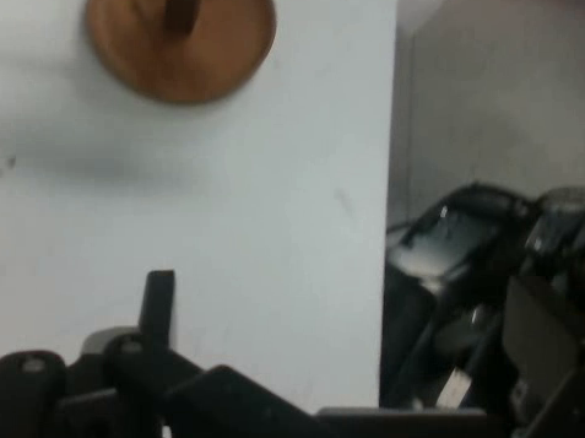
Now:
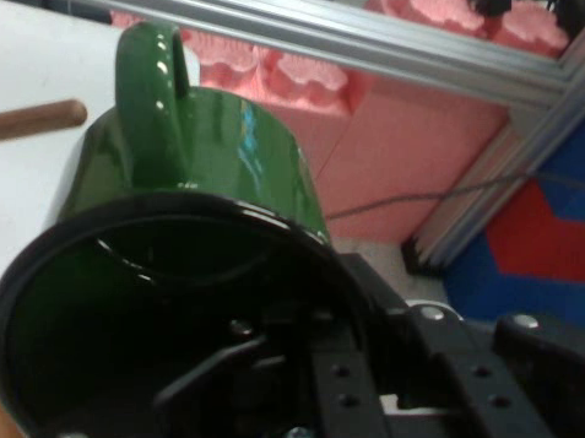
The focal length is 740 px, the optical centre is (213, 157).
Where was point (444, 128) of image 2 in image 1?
out of view
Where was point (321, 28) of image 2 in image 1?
out of view
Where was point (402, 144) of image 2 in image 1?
out of view
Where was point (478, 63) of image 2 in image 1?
out of view
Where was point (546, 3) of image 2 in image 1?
out of view
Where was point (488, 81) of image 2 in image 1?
out of view
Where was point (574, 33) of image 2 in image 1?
out of view
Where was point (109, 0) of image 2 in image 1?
out of view
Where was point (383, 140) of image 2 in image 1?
out of view
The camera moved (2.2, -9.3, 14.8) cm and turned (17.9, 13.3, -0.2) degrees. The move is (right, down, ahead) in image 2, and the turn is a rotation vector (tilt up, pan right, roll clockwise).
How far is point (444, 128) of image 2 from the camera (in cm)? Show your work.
In image 1: out of view, so can't triangulate
Estimated depth ≈ 128.7 cm
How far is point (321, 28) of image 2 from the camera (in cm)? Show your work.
In image 1: out of view, so can't triangulate
Estimated depth ≈ 104.5 cm
